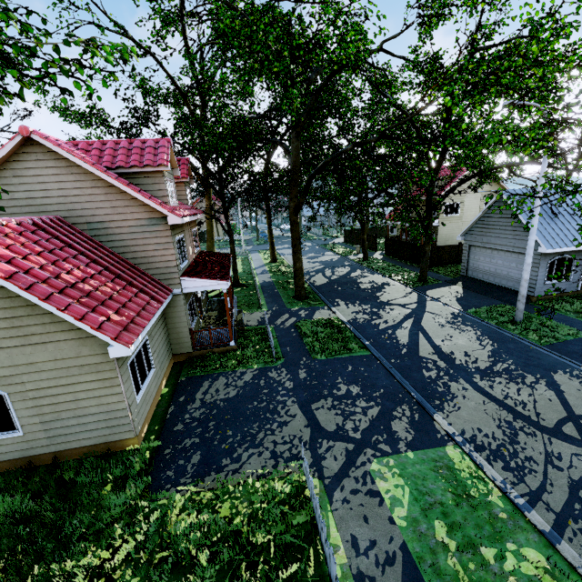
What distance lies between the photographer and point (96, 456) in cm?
845

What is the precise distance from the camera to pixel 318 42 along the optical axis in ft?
44.6

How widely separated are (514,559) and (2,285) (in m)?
12.2

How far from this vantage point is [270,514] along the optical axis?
6207mm

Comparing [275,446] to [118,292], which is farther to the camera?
[118,292]

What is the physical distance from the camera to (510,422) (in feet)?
28.9

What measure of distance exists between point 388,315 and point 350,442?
1043 cm

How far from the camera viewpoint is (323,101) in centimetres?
2225

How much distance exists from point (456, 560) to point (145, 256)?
1285cm

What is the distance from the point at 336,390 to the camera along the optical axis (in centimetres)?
1067

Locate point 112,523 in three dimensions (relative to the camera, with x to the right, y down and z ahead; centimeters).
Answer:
(-414, 539, 675)

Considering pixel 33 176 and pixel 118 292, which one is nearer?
pixel 118 292

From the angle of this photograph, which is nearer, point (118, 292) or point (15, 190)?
point (118, 292)

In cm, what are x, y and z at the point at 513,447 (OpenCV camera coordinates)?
(608, 429, 796)

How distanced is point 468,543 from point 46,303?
1045cm

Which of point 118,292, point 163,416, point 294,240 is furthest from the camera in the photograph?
point 294,240

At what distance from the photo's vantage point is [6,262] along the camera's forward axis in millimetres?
6973

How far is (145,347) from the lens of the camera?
399 inches

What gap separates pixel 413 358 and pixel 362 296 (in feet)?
29.4

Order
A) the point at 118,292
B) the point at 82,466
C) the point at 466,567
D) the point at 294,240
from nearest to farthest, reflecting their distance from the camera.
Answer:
the point at 466,567 < the point at 82,466 < the point at 118,292 < the point at 294,240

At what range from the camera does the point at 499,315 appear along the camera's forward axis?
53.4 ft

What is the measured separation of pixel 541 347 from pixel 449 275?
40.5 feet

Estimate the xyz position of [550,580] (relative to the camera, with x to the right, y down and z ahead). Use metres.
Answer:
(4.66, 5.19, 5.22)
